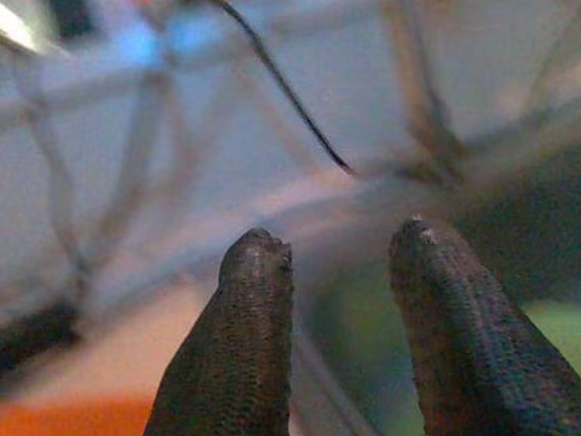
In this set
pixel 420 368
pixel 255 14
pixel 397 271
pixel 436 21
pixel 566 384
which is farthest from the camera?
pixel 436 21

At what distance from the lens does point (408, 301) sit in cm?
8.8

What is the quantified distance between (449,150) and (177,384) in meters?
0.481

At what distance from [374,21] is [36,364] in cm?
45.9

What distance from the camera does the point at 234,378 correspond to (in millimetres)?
63

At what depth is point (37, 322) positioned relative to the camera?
0.453 meters

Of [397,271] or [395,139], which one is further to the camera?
[395,139]

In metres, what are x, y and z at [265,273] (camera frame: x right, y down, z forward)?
(-0.004, 0.009, 0.084)

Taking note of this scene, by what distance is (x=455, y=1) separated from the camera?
1.788ft

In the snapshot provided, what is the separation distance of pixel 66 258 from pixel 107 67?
7.06 inches

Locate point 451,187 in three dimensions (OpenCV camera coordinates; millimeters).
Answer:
(174, -32, 534)

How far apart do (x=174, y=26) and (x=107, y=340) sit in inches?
11.15

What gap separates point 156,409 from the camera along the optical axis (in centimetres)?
6.5

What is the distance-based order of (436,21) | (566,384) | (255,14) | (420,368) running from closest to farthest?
(566,384) < (420,368) < (255,14) < (436,21)

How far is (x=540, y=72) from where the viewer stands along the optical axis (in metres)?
0.598

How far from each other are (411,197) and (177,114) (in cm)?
25.9

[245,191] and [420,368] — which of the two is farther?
[245,191]

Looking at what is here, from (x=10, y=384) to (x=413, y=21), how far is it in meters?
0.498

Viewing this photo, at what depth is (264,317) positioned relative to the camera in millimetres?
73

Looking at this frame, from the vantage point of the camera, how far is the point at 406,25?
19.96 inches

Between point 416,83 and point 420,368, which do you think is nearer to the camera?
point 420,368

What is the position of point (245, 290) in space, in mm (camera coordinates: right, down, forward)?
(-7, 11, 78)

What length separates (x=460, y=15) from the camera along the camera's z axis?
0.549m
